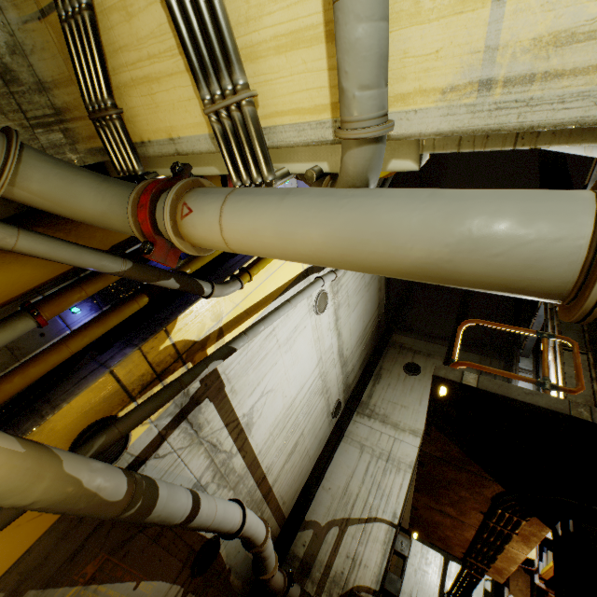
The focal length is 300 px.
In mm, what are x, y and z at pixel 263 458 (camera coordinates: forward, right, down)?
(8258, -968, 4426)

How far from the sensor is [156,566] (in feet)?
18.4

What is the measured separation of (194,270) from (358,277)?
804cm

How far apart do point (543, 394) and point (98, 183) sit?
5.32 m

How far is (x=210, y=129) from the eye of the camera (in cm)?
238

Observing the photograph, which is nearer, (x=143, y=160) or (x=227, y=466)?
(x=143, y=160)

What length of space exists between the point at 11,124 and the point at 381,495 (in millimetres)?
13124

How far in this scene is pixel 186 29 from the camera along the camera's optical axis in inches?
74.5

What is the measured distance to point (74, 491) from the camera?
284 centimetres

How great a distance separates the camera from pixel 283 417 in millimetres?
8773

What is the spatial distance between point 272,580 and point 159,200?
9203 millimetres

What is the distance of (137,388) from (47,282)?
2.05 m

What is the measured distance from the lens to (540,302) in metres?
10.4

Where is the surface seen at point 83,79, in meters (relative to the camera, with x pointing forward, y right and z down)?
(2.64, -1.90, -1.93)

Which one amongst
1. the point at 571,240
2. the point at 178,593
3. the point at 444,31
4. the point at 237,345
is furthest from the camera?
the point at 178,593

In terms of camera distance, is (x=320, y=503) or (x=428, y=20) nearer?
(x=428, y=20)

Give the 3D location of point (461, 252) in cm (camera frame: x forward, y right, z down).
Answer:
(137, 75, -21)

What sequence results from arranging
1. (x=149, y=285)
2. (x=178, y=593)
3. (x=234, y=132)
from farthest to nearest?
(x=178, y=593) > (x=149, y=285) > (x=234, y=132)

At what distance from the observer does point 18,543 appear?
3.60 m

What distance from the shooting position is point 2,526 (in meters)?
3.07

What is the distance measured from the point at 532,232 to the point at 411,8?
1.19 meters

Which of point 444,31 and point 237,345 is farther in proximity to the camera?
point 237,345

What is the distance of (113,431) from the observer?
3924mm
